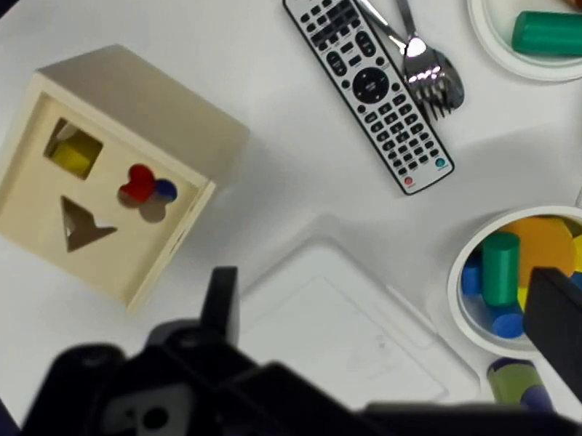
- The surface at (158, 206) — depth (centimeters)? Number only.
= 38.4
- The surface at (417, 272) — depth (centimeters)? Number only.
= 53.3
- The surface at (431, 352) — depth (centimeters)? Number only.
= 42.7
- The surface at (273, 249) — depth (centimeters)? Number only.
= 53.5
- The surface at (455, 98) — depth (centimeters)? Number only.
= 44.7
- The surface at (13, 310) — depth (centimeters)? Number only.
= 59.7
